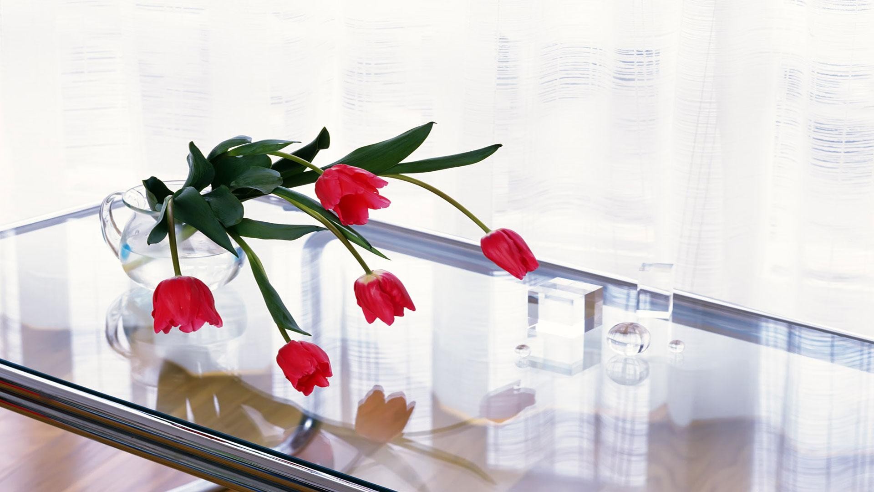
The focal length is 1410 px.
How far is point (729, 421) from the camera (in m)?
1.23
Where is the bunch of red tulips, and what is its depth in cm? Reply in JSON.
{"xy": [333, 214], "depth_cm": 133.9}
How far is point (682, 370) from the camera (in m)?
1.32
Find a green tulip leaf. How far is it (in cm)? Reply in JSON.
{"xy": [373, 155], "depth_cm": 134.9}
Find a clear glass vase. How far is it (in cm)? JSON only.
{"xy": [159, 253], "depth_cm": 139.0}
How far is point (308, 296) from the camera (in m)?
1.49
